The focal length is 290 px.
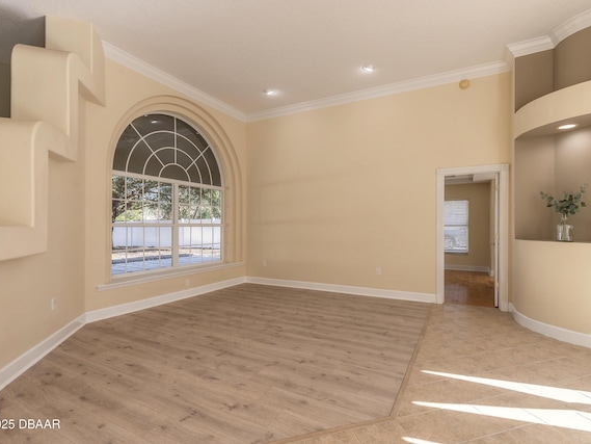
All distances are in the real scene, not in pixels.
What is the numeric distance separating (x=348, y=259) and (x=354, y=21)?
3473 millimetres

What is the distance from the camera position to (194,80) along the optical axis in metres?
4.78

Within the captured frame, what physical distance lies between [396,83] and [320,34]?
1759mm

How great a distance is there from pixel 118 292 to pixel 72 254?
84cm

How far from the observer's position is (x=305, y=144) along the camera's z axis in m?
5.60

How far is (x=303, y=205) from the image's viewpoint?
5.63 meters

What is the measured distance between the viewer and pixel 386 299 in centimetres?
466

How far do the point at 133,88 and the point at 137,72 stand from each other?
249mm

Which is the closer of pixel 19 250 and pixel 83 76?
pixel 19 250

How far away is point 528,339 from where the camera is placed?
2.96 metres

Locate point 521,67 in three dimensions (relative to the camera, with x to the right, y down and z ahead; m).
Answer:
(2.95, -2.01, 3.69)

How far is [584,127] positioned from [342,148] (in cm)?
319

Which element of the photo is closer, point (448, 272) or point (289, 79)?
point (289, 79)

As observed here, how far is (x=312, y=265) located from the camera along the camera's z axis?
18.1 feet

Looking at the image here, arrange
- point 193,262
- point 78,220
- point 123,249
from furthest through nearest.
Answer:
point 193,262 > point 123,249 > point 78,220

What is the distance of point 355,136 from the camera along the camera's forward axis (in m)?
5.10

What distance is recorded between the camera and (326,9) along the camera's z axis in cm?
308

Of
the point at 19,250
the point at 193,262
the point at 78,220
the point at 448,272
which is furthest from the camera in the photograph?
the point at 448,272

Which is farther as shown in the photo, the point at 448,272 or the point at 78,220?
the point at 448,272

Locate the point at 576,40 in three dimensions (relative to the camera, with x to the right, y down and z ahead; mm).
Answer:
(3219, -2074, 3210)

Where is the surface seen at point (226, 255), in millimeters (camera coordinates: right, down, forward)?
(-1391, 685, 6144)

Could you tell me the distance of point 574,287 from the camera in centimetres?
285

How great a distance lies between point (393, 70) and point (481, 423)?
14.1ft
